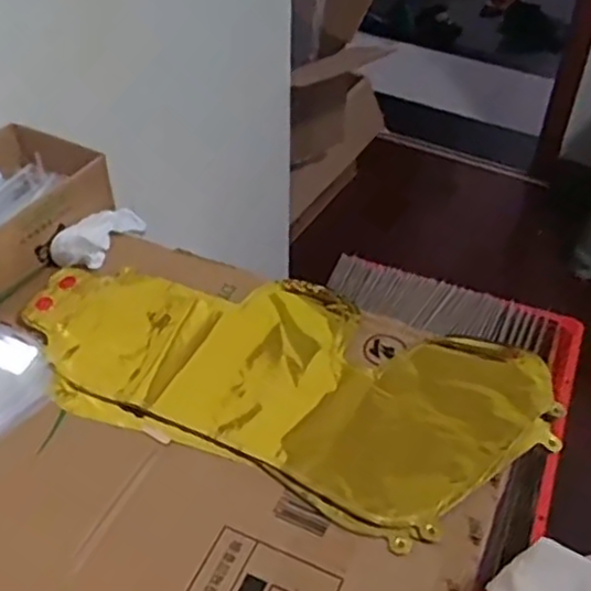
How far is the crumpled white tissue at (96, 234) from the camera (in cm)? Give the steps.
Opposite edges: (54, 263), (140, 217)
True span ≈ 9.7 cm
Span in the image = √((140 - 54)² + (263 - 217)²) = 98 px
Focal length ≈ 730 px
Distance = focal length × true span / span in the image = 730 × 9.7 / 98 = 72.3 cm
